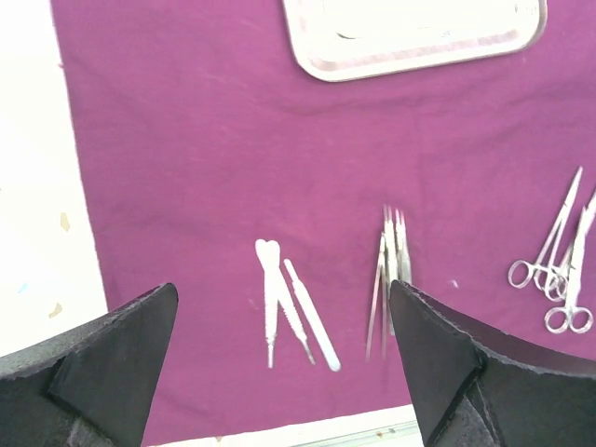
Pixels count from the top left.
What is the remaining forward travel for the fingers to reach the scissors seen at [570, 311]? Use inches. Just the number.
=> 4.3
Horizontal alignment with the scissors seen at [570, 311] requires moving which way, left or right?
=> right
